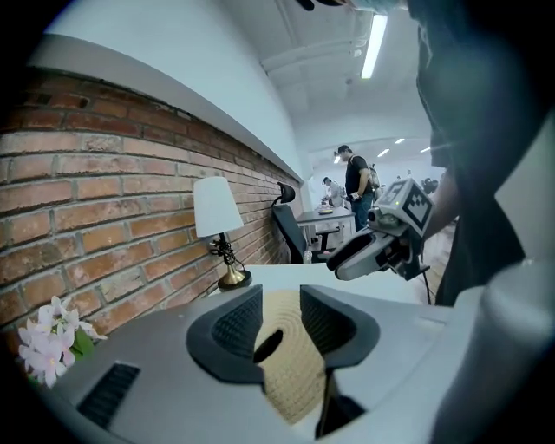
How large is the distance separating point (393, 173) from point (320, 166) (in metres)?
2.89

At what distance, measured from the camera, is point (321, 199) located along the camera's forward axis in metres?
3.89

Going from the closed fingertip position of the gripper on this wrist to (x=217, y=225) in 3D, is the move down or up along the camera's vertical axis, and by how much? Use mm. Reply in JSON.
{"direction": "up", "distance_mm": 41}

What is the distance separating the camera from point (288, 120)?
6.911ft

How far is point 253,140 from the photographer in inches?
27.92

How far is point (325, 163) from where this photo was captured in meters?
4.06

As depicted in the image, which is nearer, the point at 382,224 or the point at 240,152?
the point at 382,224

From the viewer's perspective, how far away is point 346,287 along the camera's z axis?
1.097ft

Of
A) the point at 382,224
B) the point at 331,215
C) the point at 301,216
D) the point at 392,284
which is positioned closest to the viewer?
the point at 382,224

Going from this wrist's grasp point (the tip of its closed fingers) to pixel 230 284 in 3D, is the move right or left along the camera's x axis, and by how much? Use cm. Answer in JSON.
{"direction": "left", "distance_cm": 17.7}

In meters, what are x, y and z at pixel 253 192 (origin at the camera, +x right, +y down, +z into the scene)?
(-0.170, -0.195, 0.870)

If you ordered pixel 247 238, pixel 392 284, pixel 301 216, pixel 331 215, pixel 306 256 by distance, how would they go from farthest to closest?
pixel 301 216 → pixel 331 215 → pixel 306 256 → pixel 247 238 → pixel 392 284

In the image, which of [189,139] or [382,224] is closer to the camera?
[382,224]

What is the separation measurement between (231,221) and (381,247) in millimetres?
373

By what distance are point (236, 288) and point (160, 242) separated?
274mm

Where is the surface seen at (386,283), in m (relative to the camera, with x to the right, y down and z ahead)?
(0.320, 0.184, 0.304)

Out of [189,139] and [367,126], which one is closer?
[189,139]

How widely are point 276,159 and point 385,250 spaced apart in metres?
1.15

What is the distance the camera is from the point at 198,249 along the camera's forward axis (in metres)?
0.42

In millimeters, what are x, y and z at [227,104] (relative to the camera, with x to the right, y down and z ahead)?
(-222, -512, 437)

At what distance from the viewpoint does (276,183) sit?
1343mm

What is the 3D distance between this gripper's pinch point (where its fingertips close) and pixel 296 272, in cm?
38.9

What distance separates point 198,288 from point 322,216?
161.2 cm

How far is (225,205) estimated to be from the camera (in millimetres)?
386

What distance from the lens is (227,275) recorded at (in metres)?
0.44

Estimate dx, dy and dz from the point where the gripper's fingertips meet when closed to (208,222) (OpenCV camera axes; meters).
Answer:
(-0.211, -0.051, 0.245)

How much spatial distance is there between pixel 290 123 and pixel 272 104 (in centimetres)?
121.8
